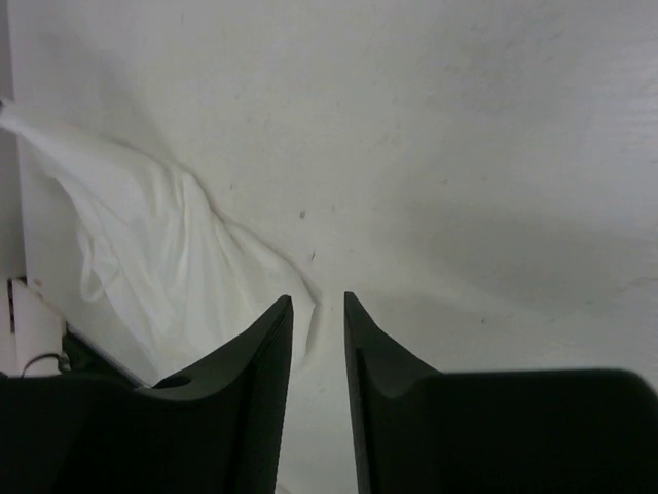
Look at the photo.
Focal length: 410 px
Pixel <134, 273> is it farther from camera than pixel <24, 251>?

No

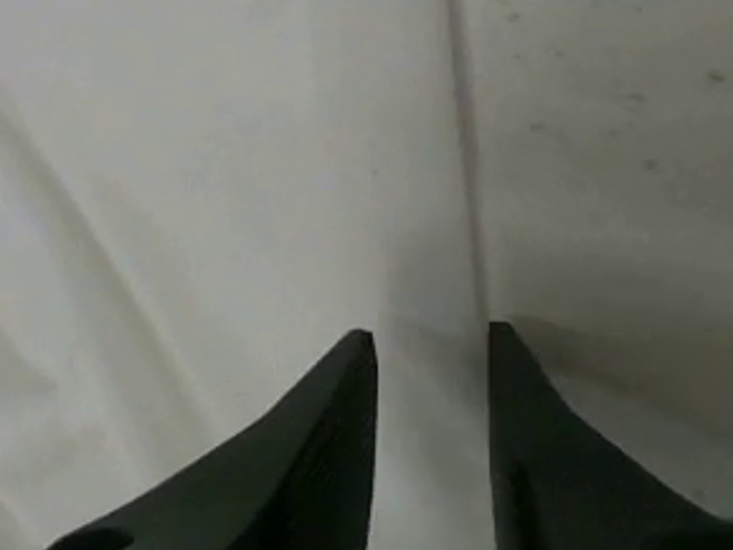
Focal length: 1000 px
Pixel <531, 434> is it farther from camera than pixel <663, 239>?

No

